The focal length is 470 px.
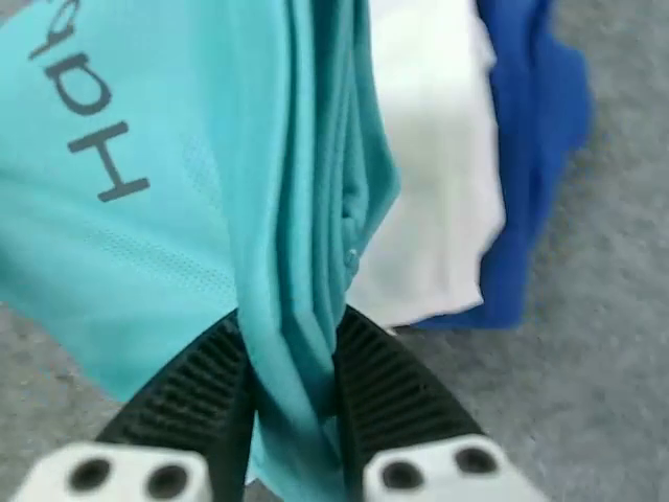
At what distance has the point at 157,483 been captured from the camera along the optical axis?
7.3 centimetres

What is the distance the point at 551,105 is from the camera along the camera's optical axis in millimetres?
244

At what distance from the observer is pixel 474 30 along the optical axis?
23.0 centimetres

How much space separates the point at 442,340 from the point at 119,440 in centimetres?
21.2

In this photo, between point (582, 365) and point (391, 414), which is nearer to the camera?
point (391, 414)

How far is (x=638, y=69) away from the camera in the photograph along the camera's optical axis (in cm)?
25.2

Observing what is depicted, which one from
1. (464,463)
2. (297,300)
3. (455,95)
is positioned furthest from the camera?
(455,95)

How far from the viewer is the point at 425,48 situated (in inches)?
9.12

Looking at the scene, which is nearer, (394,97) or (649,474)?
(394,97)

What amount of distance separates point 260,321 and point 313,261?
0.055 ft

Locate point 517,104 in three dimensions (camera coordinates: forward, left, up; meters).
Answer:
(0.239, -0.095, 0.070)

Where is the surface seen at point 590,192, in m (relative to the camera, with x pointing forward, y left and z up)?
(0.260, -0.143, 0.028)

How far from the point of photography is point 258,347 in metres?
0.102

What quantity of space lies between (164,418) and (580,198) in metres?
0.248

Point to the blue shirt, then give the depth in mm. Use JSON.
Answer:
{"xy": [532, 136], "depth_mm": 240}

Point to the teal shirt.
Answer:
[158,210]

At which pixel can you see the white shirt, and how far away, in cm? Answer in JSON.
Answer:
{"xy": [428, 178], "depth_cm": 23.8}

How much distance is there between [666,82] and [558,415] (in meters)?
0.193

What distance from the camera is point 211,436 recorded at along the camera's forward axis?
0.276 ft

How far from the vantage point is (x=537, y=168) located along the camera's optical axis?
0.246 m
